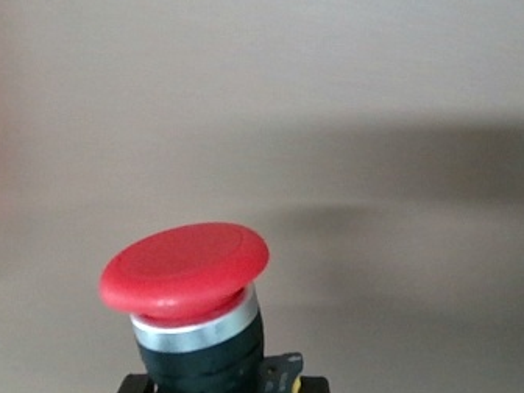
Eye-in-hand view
Prompt: What's the depth to the red button in cm? Reply in plain English.
Response: The estimated depth of the red button from the camera is 13.2 centimetres.

Prompt: With the gripper opened to 2 centimetres, will the red button fit between the fingers?
Response: Nope.

